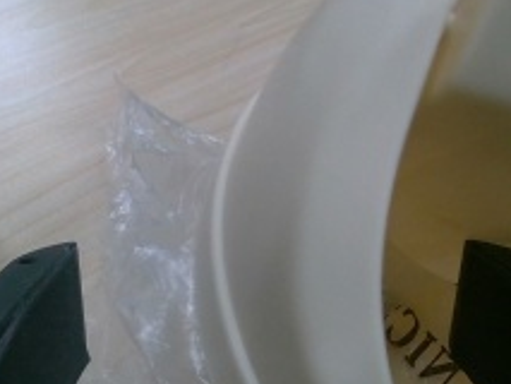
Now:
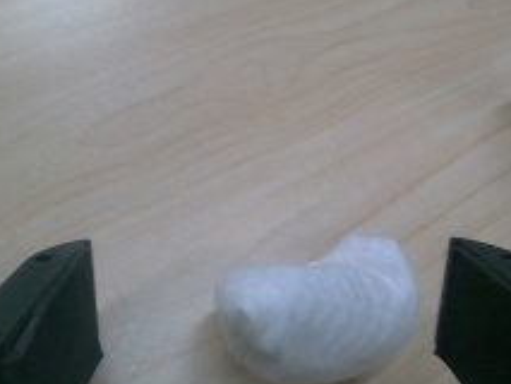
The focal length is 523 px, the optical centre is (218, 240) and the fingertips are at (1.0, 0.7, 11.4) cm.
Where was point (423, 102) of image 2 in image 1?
[65, 142]
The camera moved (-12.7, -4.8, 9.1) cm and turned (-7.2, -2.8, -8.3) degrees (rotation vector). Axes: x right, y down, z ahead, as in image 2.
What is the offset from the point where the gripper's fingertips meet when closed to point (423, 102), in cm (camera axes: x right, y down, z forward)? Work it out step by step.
Match in image 1: (65, 142)
Lens distortion: small
With the camera's turn undone = (65, 142) rotated by (7.2, 2.8, 8.3) degrees = (108, 54)
Parallax in x = 108 - 423 = -315 px
Pixels from centre = 108 - 218 = -110 px
Depth = (focal length * move right - pixels from centre * move ahead) / parallax = (523 * (-12.7) - (-110) * 9.1) / (-315) = (-6642.1 - (-1001)) / (-315) = -5641.1 / (-315) = 17.9 cm
Right of the camera = (x - centre x) * depth / focal length = (423 - 218) * 17.9 / 523 = 7.0 cm
Down from the camera = (y - centre y) * depth / focal length = (102 - 240) * 17.9 / 523 = -4.7 cm
Offset = (right, down, depth) - fingertips = (7.0, -4.7, 17.9) - (1.0, 0.7, 11.4) = (6.0, -5.4, 6.5) cm
Between the fingers? no
